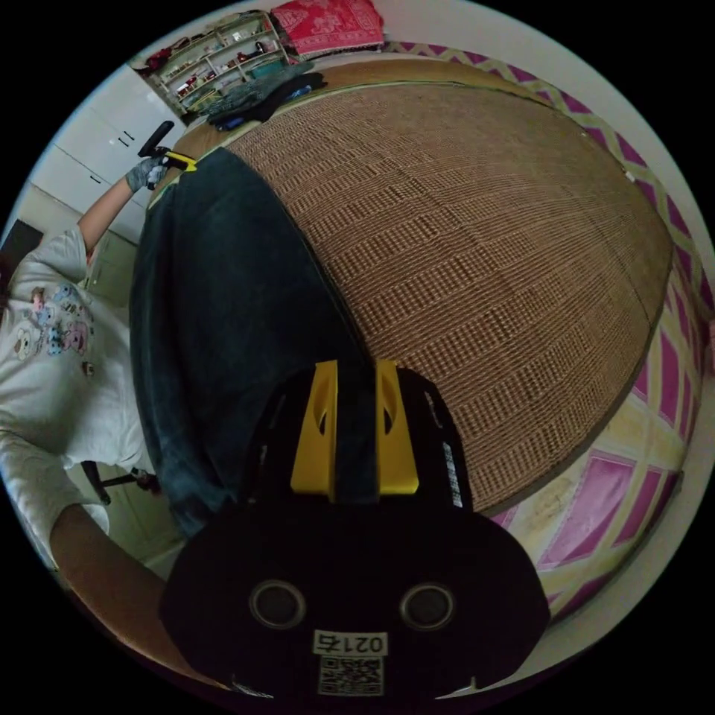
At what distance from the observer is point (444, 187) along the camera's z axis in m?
0.222

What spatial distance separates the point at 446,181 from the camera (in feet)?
0.734

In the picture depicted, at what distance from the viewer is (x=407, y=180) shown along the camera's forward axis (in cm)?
23.2
